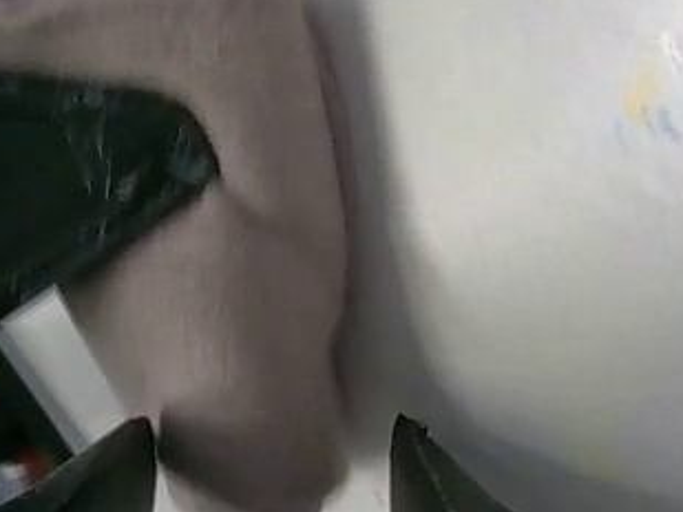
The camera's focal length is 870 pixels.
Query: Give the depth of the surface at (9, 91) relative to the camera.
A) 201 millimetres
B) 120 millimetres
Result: B
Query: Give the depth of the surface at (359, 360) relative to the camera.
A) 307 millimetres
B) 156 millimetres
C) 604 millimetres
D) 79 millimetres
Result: B
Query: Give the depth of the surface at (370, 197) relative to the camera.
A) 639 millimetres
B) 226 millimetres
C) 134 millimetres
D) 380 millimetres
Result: C
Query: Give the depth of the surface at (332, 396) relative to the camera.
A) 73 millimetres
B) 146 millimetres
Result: B
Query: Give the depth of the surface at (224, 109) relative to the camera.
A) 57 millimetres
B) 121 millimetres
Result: B
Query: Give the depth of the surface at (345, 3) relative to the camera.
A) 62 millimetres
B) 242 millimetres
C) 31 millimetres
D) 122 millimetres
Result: D
